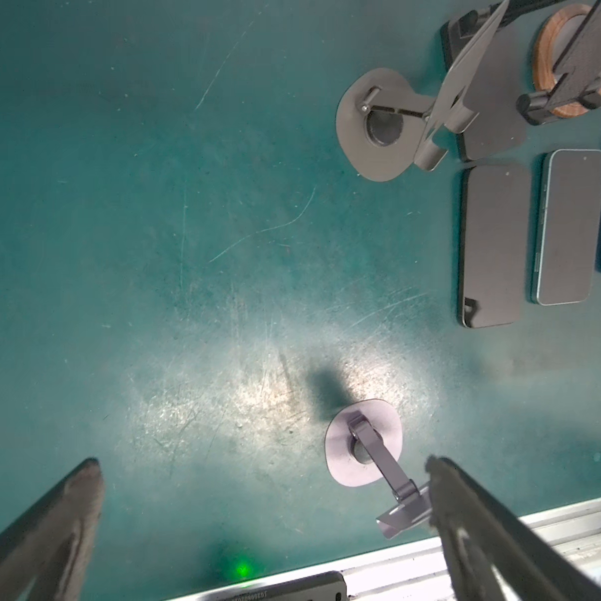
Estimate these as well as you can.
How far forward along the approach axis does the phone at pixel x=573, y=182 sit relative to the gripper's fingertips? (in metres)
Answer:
0.287 m
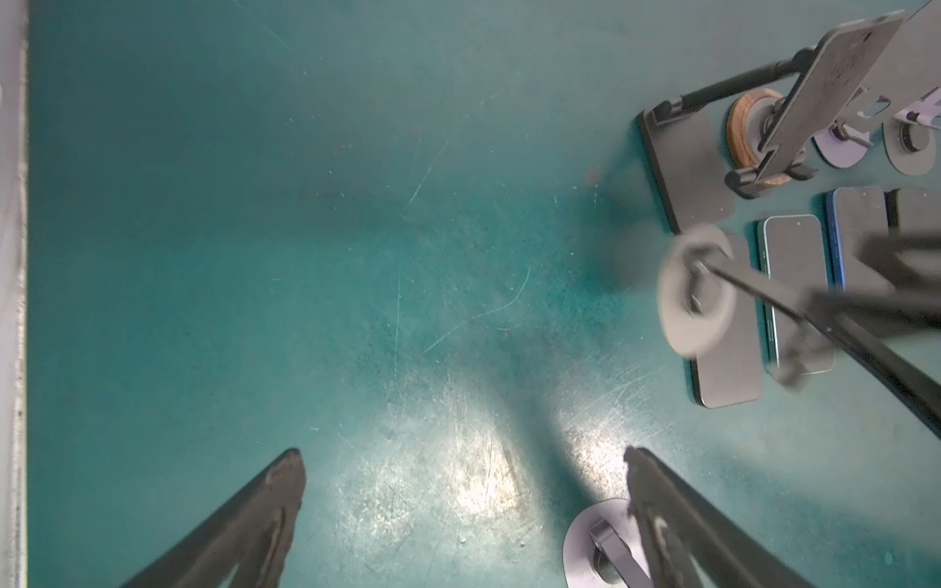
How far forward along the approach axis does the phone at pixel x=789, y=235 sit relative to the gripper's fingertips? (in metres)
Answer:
0.249 m
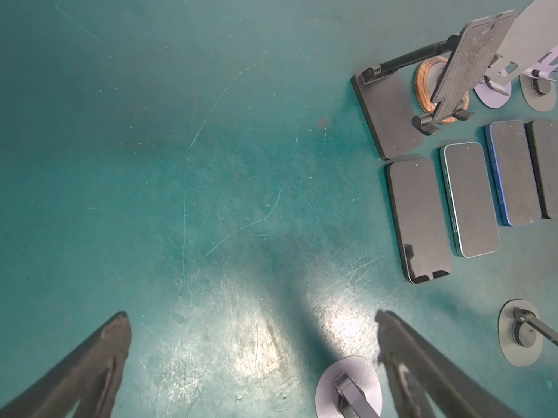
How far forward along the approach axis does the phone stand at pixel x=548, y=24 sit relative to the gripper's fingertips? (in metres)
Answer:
0.231 m
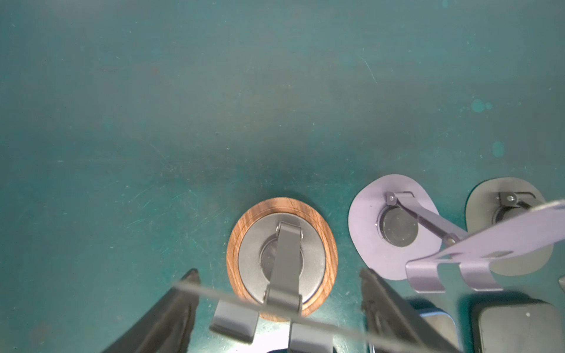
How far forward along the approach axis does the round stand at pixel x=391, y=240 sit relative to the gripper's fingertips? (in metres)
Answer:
0.069 m
